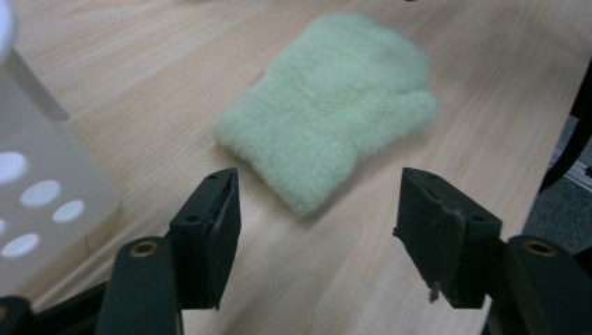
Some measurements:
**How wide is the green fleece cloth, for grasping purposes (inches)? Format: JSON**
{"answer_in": 2.5}

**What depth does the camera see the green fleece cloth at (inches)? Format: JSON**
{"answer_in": 5.3}

